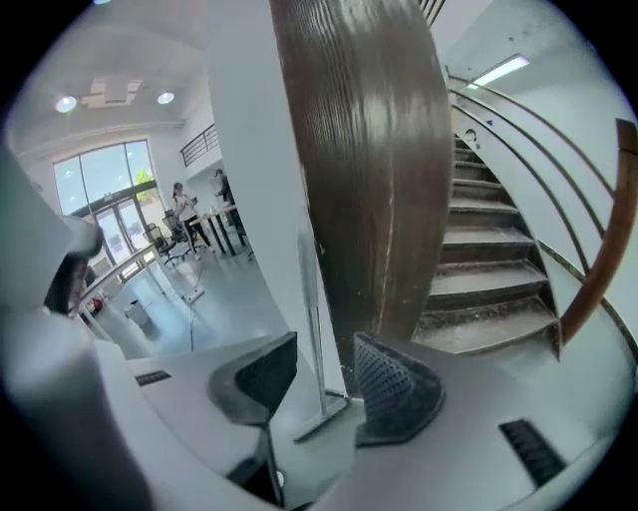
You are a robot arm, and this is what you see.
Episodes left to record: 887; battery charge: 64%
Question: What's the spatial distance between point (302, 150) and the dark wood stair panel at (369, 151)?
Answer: About 2.3 inches.

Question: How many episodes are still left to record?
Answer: 887 episodes

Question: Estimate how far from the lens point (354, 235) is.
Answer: About 5.9 inches.

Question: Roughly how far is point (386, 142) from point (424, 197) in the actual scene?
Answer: About 2.3 inches.

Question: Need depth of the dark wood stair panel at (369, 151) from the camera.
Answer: About 4.1 inches.

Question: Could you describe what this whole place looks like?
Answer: It's a bright, open indoor space seen through a fisheye lens, with a curved staircase and its dark, glossy side panel on the right. On the left, people stand near tables and office chairs, with tall windows and glass doors behind them. Dark gripper fingers show at the bottom of the view.

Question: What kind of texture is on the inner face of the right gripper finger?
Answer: A grid of small raised bumps or dimples

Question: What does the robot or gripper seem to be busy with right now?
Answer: No clear task is under way; the gripper is open and empty, facing the staircase.

